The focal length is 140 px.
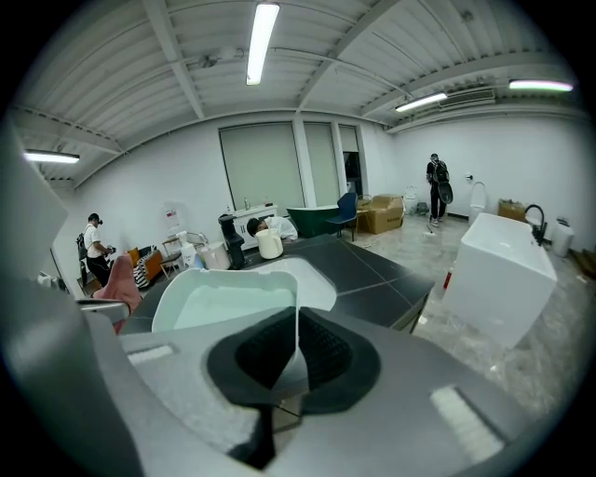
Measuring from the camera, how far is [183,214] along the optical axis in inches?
87.53

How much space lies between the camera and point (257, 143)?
2539 millimetres

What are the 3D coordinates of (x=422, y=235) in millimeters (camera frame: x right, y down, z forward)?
(2196, -54, 2041)

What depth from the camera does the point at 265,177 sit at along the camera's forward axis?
9.098 feet

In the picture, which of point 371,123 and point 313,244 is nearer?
point 313,244

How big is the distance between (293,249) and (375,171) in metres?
4.141

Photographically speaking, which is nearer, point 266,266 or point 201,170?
point 266,266

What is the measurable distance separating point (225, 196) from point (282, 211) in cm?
122.7

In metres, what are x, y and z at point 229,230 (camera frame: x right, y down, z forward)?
(-0.227, -0.025, 0.429)

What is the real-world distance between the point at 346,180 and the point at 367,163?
0.738 meters

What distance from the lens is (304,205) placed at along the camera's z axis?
3203 millimetres

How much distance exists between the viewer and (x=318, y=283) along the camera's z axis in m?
0.337

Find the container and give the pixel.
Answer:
(223, 304)

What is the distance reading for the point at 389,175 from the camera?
12.160ft

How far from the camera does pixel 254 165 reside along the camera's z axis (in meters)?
2.633

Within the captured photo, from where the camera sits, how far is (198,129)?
195.4 cm

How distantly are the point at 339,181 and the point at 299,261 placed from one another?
3407mm

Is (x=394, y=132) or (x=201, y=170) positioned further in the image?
(x=394, y=132)
